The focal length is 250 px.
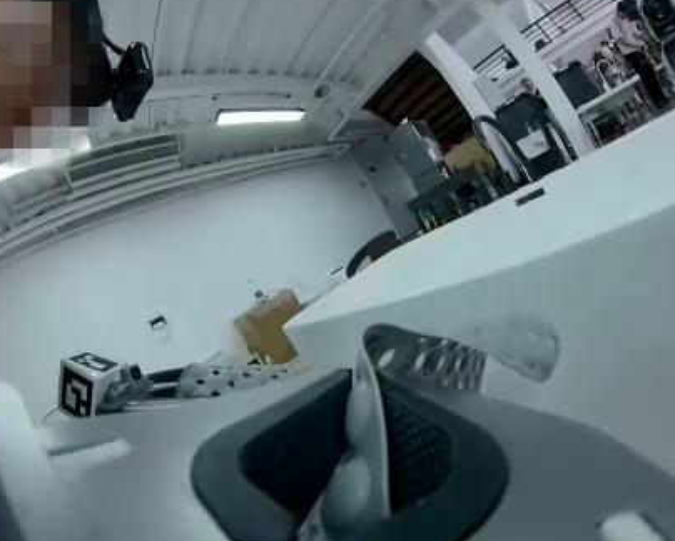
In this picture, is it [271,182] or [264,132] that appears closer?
[264,132]

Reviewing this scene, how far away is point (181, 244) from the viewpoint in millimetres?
2844

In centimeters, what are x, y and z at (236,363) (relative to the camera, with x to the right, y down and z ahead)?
(-119.8, 110.1, 284.8)

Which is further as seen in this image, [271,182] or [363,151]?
[363,151]

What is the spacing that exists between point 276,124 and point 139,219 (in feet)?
7.010

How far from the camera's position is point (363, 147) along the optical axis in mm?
4440

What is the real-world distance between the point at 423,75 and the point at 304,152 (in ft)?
7.085

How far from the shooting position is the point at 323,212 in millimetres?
3971

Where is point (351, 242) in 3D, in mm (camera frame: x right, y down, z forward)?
(230, -450, 4106)

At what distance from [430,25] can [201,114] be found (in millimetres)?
2857

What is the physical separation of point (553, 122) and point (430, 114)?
6.620 feet

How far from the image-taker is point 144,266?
2.573 metres

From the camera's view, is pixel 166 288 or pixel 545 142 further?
pixel 166 288

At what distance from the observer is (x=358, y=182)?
14.858ft

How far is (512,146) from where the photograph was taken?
2.105 meters

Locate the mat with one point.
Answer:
[368, 428]

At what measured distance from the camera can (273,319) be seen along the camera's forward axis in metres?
2.444

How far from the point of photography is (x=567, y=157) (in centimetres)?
166.1
